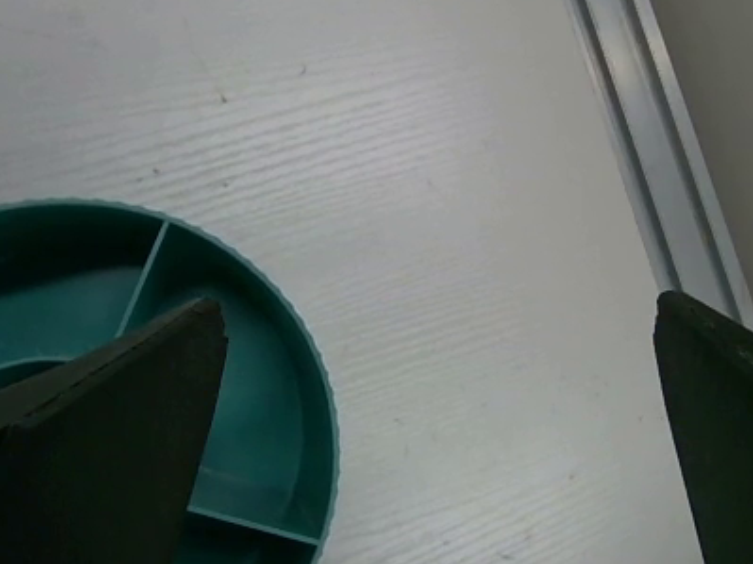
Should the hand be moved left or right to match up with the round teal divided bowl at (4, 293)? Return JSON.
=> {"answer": "left"}
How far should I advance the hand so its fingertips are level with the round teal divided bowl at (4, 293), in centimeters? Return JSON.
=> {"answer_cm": 6.2}
